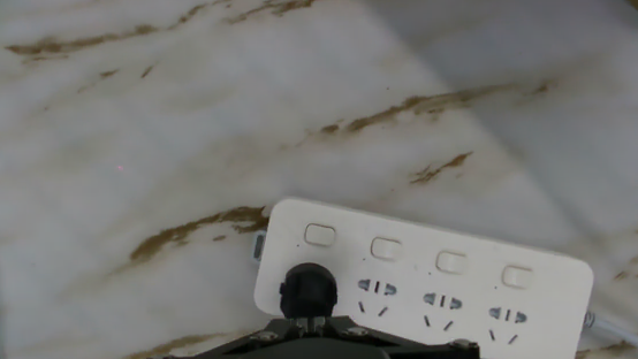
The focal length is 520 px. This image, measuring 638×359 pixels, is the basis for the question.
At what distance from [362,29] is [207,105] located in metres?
0.112

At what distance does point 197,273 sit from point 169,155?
79 millimetres

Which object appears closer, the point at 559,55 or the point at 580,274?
the point at 580,274

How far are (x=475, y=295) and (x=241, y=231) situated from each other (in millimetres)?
154

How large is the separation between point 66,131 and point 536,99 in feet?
1.007

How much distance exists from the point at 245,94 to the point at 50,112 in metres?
0.125

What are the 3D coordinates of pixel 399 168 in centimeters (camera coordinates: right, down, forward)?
(5.3, -0.7, 34.5)

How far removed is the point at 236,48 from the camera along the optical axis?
339 mm

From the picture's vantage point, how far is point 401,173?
1.132 ft

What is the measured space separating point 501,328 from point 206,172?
211mm

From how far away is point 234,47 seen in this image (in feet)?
1.110

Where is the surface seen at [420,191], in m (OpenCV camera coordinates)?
(0.068, 0.008, 0.346)

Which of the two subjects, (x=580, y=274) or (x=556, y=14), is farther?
(x=556, y=14)

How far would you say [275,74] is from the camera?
340 millimetres

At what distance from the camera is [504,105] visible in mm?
346

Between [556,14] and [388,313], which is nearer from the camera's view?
[388,313]

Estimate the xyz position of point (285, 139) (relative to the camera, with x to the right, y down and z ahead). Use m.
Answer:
(-0.022, -0.026, 0.342)

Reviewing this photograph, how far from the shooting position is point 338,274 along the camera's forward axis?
1.043 ft

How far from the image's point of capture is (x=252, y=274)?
34.4 cm

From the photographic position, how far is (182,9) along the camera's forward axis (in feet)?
1.104

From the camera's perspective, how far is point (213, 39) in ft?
1.108
